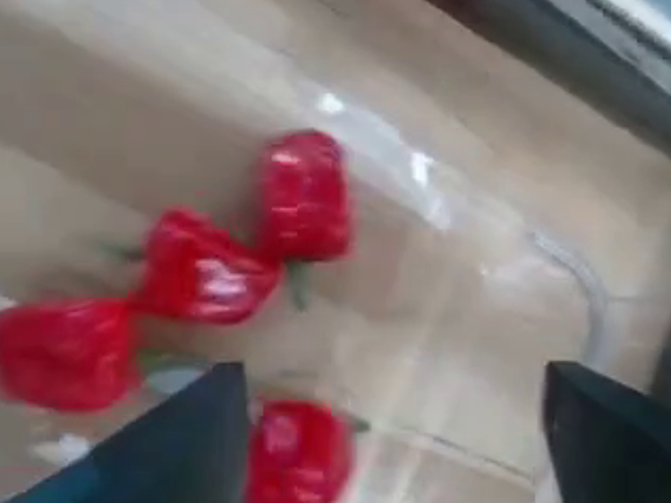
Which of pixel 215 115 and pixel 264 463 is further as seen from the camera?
pixel 215 115

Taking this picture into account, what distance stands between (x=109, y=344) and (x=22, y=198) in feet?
0.167

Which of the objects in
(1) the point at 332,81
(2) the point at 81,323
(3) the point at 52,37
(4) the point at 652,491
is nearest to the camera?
(4) the point at 652,491

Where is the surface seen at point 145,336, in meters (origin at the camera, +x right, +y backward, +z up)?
(-0.052, -0.187, -0.023)

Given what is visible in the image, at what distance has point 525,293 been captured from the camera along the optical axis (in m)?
0.225

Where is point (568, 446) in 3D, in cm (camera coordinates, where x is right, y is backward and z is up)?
(3.2, -9.4, -2.7)

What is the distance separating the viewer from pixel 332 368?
206 mm

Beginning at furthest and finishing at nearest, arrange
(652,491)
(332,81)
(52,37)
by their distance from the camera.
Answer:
(332,81) > (52,37) > (652,491)

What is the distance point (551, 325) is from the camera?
0.228 m

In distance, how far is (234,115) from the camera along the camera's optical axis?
0.200 meters

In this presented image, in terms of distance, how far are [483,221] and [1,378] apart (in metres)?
0.145

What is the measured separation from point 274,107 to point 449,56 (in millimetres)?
59

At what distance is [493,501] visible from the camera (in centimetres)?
21.9

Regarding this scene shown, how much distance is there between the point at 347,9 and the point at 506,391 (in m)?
0.130

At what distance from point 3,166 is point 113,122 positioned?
31mm

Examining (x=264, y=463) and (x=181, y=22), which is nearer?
(x=264, y=463)

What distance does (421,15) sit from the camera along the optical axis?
21.8cm

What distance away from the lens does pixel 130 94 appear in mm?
193

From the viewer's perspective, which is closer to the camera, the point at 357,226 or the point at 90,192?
the point at 90,192

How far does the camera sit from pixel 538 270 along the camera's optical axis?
0.745ft

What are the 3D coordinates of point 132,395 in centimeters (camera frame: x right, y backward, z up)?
(-5.5, -18.8, -4.0)

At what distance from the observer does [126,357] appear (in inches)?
6.53

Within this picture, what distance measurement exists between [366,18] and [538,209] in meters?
0.082
